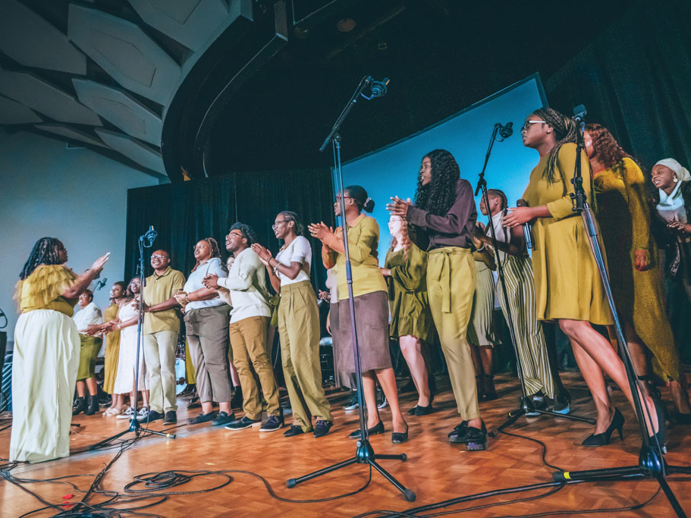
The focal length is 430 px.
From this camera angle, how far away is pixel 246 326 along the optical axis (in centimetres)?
348

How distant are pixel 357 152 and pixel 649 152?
4606 millimetres

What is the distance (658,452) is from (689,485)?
0.43ft

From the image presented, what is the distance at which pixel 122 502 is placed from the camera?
1840mm

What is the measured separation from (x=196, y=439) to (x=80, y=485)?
112cm

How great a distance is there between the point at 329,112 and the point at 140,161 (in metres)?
4.55

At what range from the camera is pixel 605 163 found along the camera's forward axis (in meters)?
2.39

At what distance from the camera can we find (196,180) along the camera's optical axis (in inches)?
338

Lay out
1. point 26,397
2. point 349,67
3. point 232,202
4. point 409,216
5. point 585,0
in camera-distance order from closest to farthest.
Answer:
1. point 409,216
2. point 26,397
3. point 585,0
4. point 349,67
5. point 232,202

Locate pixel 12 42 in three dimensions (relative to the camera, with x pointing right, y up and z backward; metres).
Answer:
(-4.85, 3.14, -6.07)

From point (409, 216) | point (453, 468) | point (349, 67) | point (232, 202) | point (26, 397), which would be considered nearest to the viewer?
point (453, 468)

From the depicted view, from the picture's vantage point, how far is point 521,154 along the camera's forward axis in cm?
542

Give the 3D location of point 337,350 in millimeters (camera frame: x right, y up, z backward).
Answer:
(-70, -713, -3333)

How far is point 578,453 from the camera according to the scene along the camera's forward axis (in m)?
1.91

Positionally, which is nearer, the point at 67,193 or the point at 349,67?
the point at 349,67

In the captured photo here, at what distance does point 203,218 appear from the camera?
8525 mm

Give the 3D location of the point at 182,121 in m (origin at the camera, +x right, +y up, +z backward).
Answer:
(-2.55, 2.14, -6.58)

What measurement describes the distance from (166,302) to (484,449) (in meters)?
3.34

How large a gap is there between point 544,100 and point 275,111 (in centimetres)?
373

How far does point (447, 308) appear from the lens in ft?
7.61

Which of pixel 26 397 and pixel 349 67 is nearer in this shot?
pixel 26 397

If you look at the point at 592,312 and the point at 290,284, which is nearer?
the point at 592,312

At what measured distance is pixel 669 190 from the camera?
3.48 m
